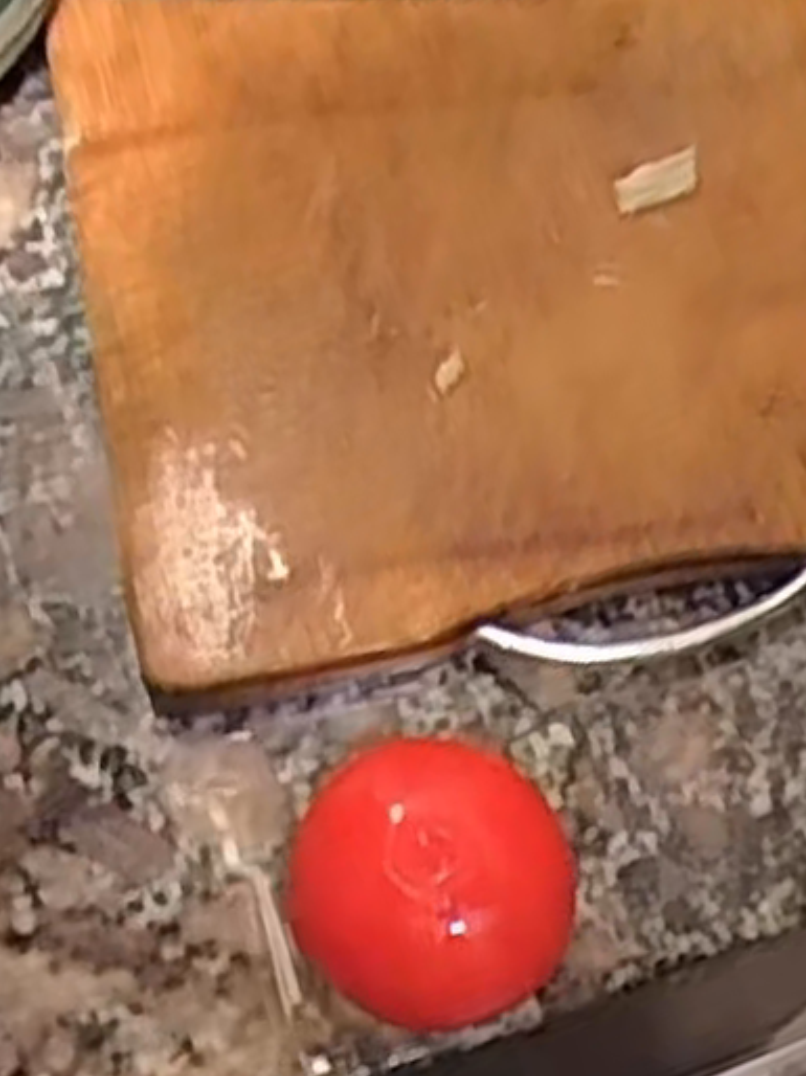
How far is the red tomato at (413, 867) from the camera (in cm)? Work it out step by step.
Edge pixels: (431, 737), (431, 1034)
Real size ≈ 7.9 cm
Size in pixels = 1034 − 737 = 297 px
Focal length ≈ 1530 px
Depth = focal length × real size / size in pixels = 1530 × 7.9 / 297 = 40.7 cm
